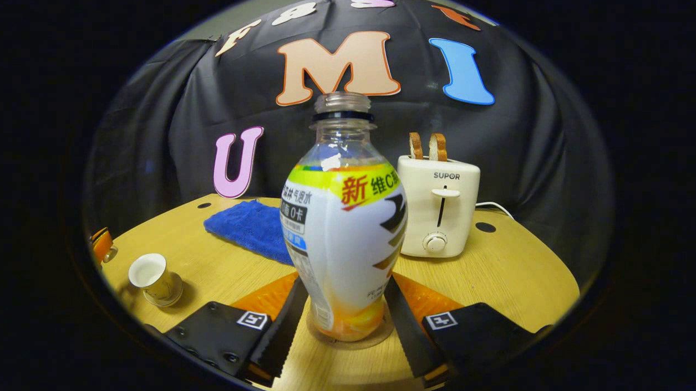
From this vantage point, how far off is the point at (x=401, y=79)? approx. 39cm
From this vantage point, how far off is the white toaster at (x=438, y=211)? approx. 23cm
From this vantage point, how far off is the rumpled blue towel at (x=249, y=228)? approx. 30cm
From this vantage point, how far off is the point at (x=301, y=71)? approx. 45cm
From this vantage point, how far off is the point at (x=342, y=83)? approx. 44cm
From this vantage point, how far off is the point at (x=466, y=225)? approx. 22cm
